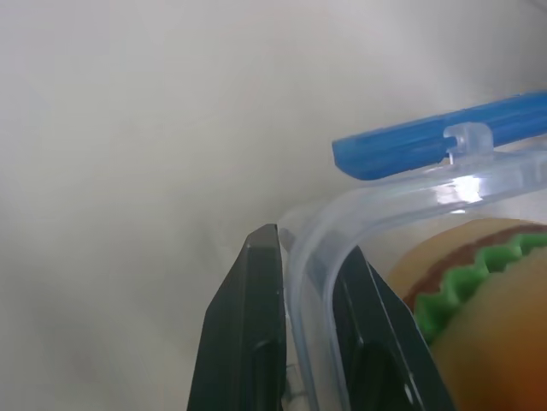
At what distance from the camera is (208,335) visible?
0.061 meters

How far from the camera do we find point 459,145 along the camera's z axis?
93 mm

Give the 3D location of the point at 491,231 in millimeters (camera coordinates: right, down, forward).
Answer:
(69, 8, 105)

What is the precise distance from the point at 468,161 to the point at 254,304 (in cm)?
7.0

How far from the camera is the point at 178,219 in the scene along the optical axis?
138 millimetres

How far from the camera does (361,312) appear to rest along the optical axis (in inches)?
2.52

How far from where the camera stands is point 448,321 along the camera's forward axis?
0.086 metres

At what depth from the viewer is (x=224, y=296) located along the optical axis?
67 millimetres

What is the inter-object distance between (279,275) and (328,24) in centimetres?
14.8

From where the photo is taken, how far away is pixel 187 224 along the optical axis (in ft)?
0.454

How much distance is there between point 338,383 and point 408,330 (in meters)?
0.018

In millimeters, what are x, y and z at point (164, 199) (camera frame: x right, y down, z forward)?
(-45, -3, 139)

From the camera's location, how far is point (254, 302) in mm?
64

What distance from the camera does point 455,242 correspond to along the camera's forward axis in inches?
4.15

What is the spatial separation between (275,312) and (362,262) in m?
0.023

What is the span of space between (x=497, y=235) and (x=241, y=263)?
0.263ft

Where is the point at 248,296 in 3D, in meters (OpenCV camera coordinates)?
(-0.005, 0.017, 0.065)

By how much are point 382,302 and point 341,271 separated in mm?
10
